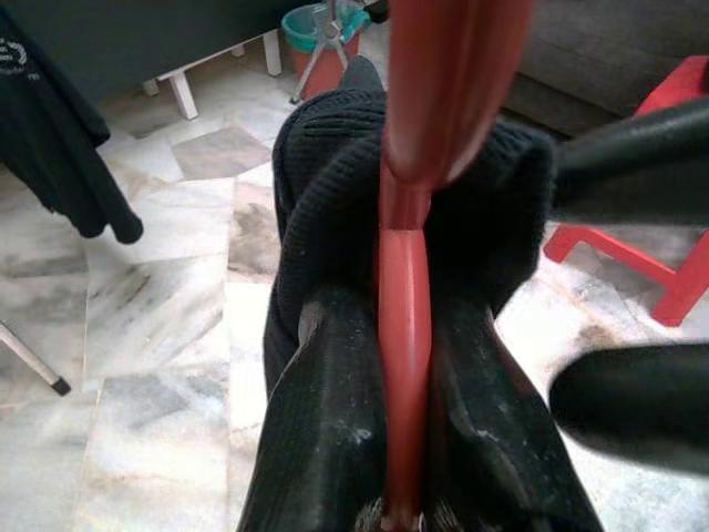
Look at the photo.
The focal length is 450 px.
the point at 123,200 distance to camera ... 91.6 centimetres.
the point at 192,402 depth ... 88.0 centimetres.
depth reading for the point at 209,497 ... 78.1 centimetres.
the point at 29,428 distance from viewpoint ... 84.5 centimetres.
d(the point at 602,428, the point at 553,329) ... 102.8 centimetres.
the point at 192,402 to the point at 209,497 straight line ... 18.1 centimetres.
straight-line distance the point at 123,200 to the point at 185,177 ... 40.1 centimetres.
